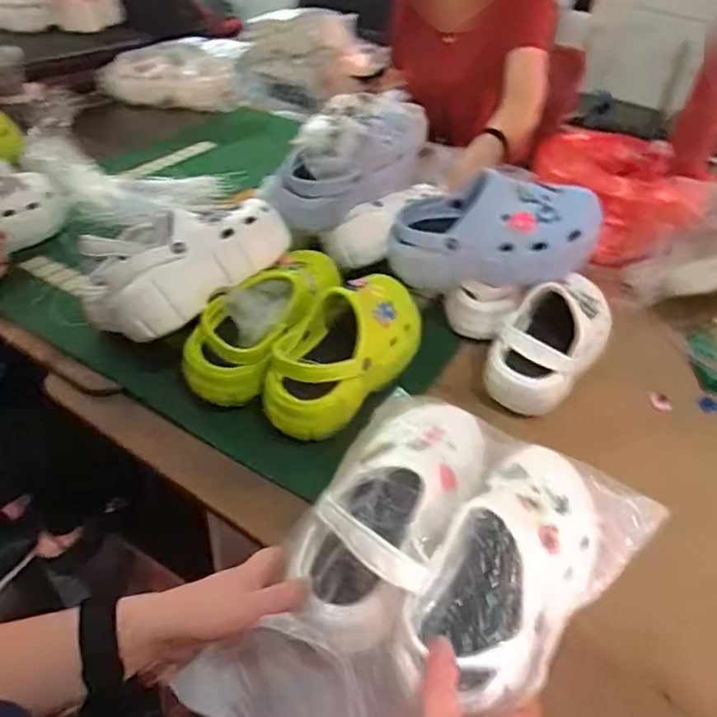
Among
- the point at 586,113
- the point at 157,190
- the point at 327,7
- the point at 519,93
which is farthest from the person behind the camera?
the point at 586,113

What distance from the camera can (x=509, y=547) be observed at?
0.42 m

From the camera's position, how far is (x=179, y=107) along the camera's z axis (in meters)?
1.33

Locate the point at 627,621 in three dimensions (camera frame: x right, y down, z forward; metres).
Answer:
(0.230, 0.225, 0.486)

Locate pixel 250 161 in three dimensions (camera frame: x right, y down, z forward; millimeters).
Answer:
(-222, -404, 1164)

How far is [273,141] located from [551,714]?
1.15 metres

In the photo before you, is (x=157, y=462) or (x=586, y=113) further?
(x=586, y=113)

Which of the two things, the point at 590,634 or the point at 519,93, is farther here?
the point at 519,93

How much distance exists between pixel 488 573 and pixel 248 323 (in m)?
0.38

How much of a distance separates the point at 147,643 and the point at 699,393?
0.66m

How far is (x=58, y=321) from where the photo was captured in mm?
730

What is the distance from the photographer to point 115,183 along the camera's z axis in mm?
986

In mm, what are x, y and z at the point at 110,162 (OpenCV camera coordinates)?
(-481, -380, 1104)

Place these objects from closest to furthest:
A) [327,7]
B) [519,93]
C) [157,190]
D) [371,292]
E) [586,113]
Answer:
[371,292] → [157,190] → [519,93] → [327,7] → [586,113]

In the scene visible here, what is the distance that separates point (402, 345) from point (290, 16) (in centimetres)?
128.6

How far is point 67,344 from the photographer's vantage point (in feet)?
2.34

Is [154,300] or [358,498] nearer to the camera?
[358,498]

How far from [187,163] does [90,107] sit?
0.39m

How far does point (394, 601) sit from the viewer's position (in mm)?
448

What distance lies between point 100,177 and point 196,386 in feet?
1.89

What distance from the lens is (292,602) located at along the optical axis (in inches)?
16.91

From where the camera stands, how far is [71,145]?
1.10m

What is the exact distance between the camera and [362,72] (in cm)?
168.8
